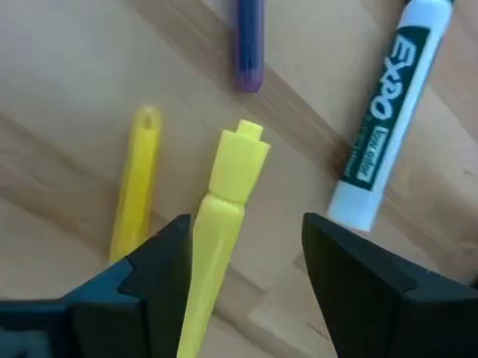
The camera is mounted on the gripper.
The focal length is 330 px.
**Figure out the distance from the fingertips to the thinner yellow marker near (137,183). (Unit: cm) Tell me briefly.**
The thinner yellow marker near (137,183) is located 4.8 centimetres from the end effector's fingertips.

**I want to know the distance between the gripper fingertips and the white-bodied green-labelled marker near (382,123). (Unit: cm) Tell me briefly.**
The white-bodied green-labelled marker near (382,123) sits 7.5 centimetres from the gripper's fingertips.

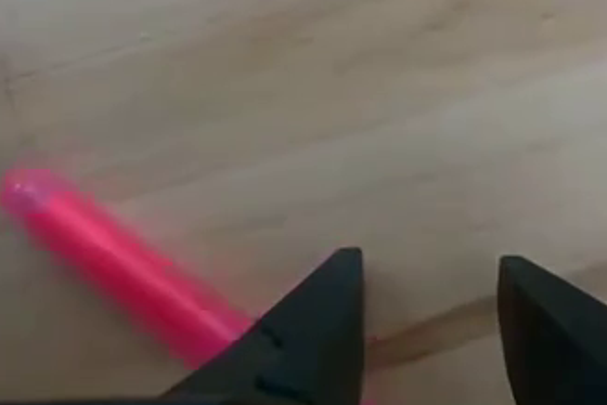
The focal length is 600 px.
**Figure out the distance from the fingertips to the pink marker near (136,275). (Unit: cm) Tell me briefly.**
The pink marker near (136,275) is located 5.2 centimetres from the end effector's fingertips.

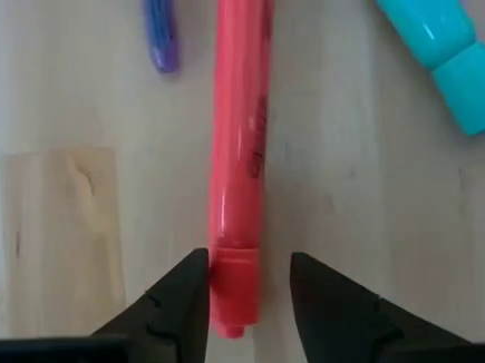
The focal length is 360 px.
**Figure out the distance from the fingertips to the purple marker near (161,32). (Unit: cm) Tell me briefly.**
The purple marker near (161,32) is located 8.0 centimetres from the end effector's fingertips.

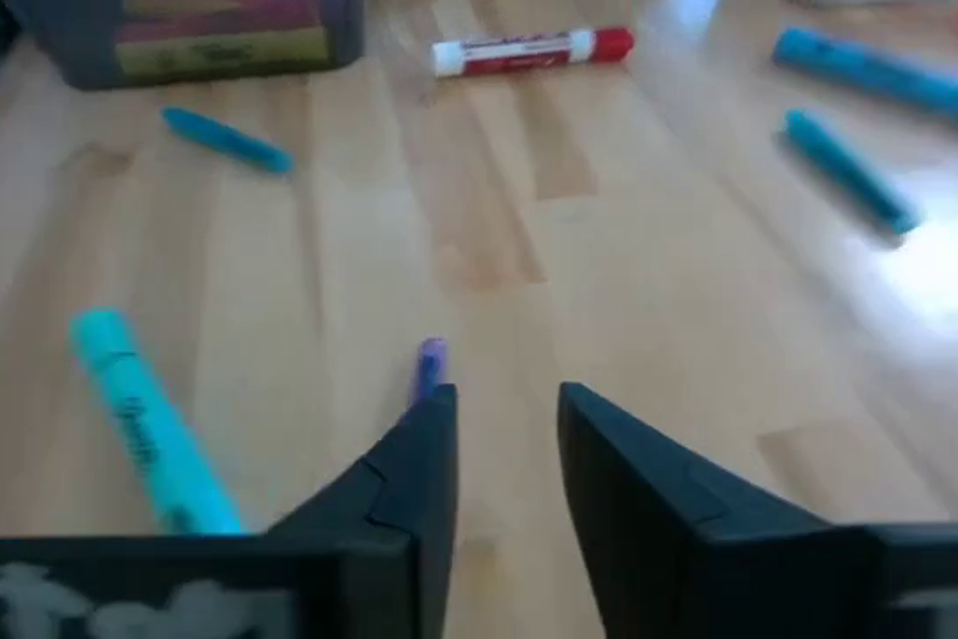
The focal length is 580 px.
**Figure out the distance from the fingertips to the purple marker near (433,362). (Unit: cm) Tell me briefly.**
The purple marker near (433,362) is located 9.7 centimetres from the end effector's fingertips.

